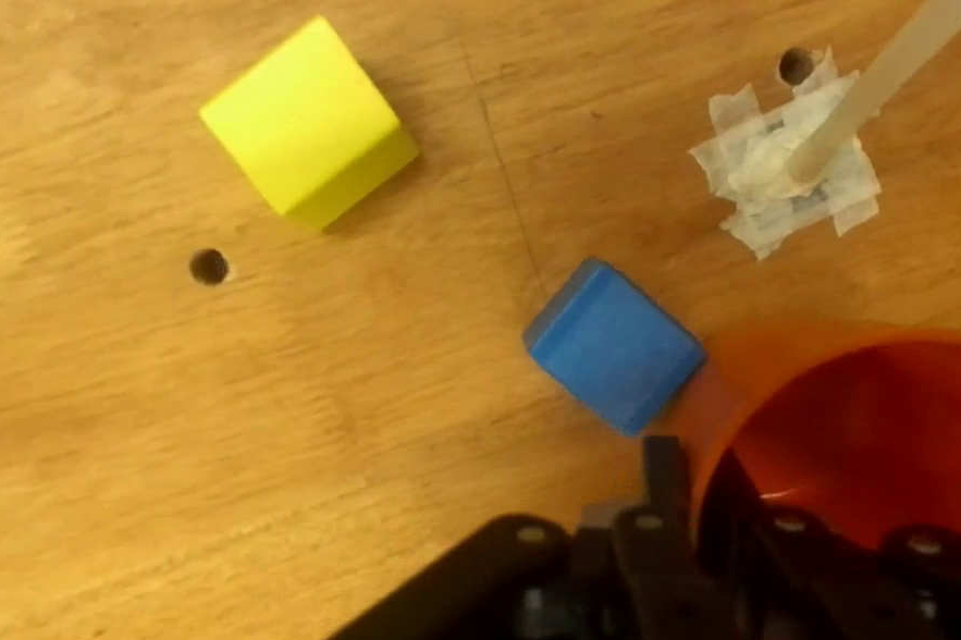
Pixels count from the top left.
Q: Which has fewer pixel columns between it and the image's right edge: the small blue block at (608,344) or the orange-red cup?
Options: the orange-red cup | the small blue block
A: the orange-red cup
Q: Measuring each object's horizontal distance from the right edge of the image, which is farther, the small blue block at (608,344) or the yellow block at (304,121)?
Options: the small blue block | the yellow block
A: the yellow block
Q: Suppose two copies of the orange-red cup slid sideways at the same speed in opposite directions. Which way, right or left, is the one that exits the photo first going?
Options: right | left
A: right
